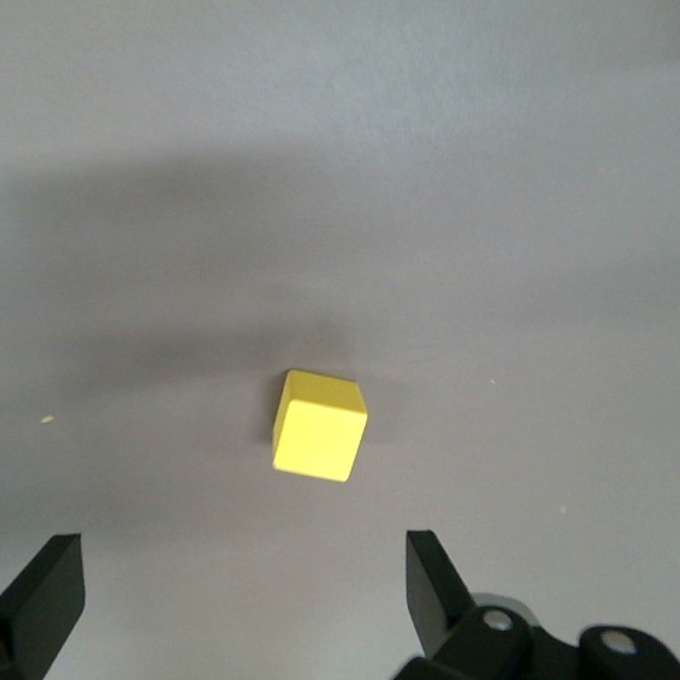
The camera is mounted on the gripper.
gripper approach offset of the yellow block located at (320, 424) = 6.8 inches
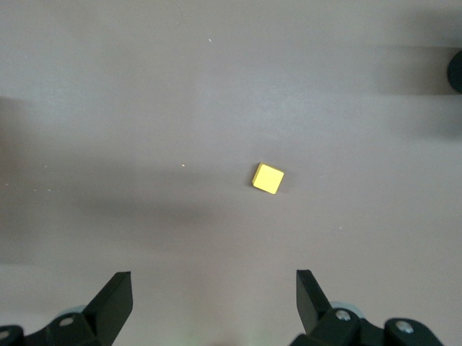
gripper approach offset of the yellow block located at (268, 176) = 16.7 inches
